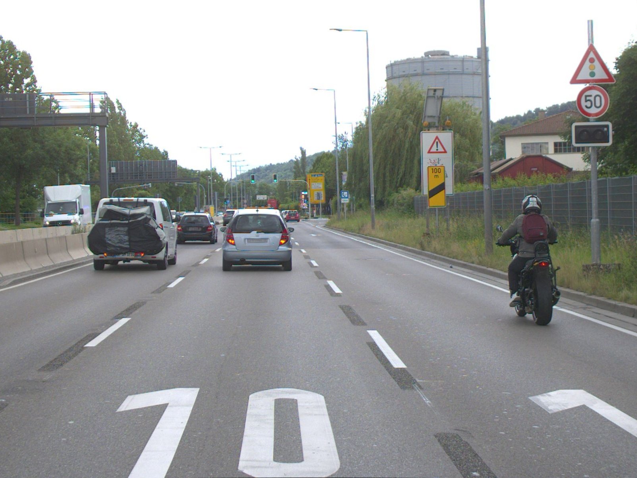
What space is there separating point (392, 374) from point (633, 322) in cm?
687

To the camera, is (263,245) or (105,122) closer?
(263,245)

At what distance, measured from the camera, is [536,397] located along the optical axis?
36.1 feet

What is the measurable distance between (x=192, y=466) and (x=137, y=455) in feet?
1.78

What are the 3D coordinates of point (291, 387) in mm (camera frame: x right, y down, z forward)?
(-231, 1267, 11721)

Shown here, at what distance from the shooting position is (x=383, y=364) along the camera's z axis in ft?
43.9

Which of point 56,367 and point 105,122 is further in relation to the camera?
point 105,122

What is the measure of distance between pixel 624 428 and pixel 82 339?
26.3 ft

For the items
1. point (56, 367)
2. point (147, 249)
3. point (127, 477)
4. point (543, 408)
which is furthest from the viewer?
point (147, 249)

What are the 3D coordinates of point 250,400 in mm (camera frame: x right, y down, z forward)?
(-545, 1274, 10858)

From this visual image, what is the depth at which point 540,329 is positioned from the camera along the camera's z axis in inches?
684

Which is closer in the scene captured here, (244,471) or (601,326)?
(244,471)

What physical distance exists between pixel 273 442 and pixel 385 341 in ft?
22.0

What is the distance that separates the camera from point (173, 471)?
312 inches

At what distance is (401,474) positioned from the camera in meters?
7.88

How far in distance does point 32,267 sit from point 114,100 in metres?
31.2

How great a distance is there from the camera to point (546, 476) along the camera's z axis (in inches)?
309

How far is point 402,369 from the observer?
1304 cm

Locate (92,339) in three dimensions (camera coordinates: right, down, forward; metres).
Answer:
(-2.65, 1.17, 15.93)

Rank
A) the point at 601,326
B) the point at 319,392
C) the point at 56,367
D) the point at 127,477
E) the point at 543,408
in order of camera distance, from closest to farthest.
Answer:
the point at 127,477
the point at 543,408
the point at 319,392
the point at 56,367
the point at 601,326

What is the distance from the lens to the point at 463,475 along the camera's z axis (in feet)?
25.7

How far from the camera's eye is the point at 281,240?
33241 millimetres

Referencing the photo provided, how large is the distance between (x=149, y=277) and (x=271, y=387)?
63.3 feet
